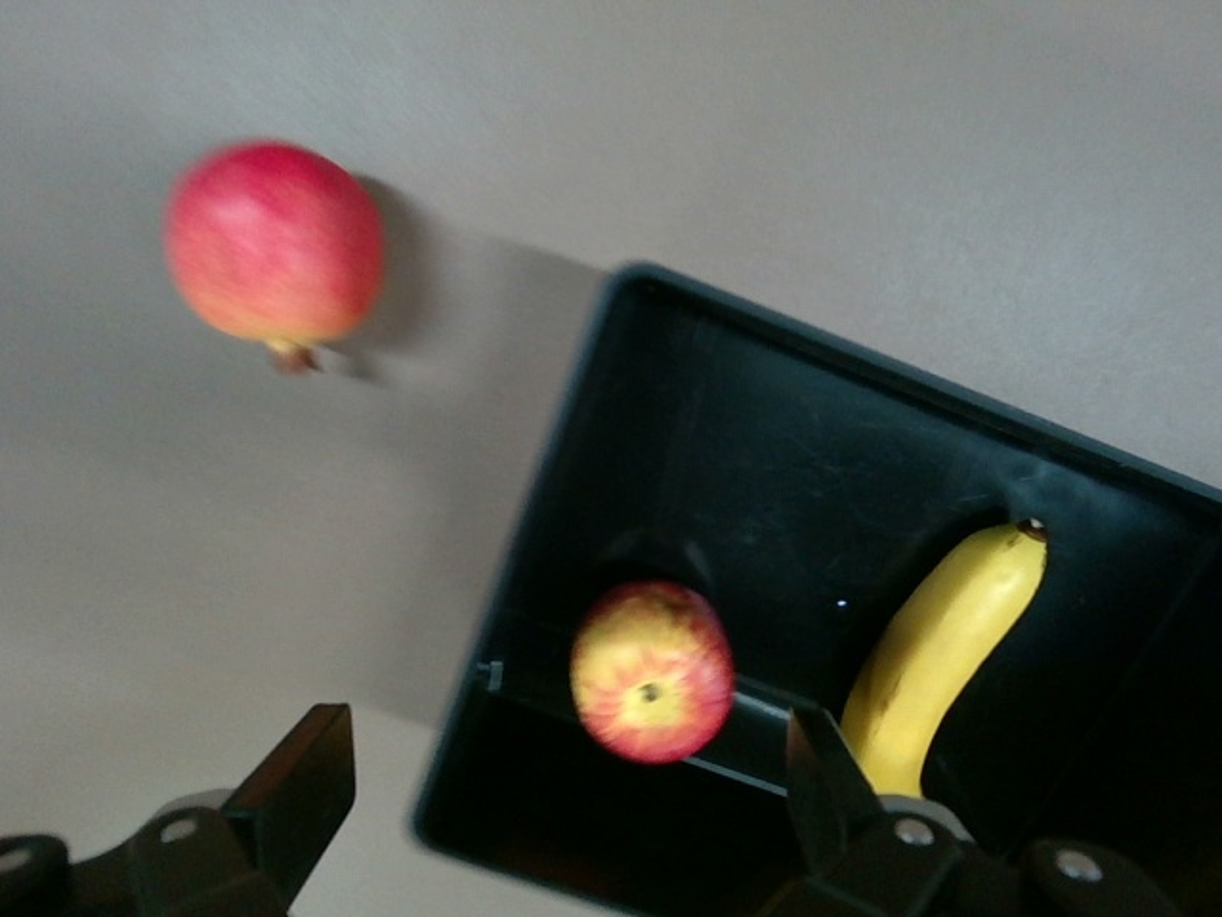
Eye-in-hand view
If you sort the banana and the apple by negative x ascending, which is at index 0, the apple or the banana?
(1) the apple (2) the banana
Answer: 2
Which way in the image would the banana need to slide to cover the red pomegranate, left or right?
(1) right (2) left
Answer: 2
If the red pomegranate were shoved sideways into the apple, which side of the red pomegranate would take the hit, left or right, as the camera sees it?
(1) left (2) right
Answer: 2
